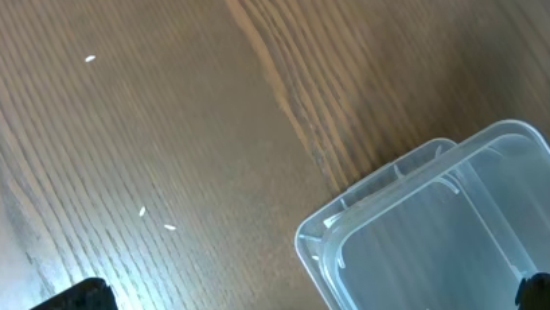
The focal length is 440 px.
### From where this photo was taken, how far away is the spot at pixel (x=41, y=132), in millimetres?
308 mm

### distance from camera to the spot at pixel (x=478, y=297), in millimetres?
305 mm

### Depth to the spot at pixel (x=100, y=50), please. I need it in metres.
0.317 m

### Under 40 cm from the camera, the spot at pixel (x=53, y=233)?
yes

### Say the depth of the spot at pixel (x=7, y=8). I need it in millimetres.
318 mm

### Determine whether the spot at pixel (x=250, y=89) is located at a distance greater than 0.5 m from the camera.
no

